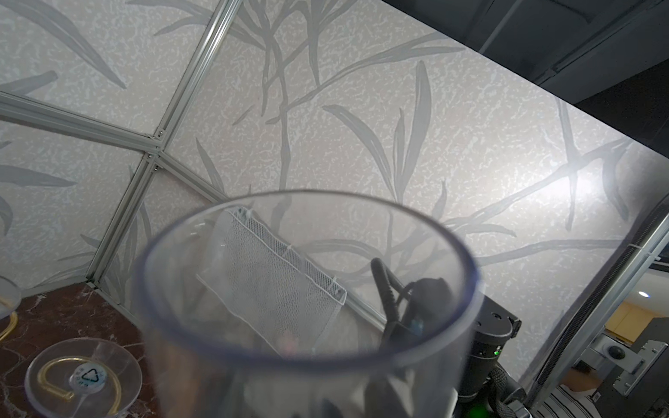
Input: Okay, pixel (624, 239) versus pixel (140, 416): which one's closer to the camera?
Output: pixel (140, 416)
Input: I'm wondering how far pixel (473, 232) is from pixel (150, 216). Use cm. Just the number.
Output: 81.9
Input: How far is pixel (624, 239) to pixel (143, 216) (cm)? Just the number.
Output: 112.4
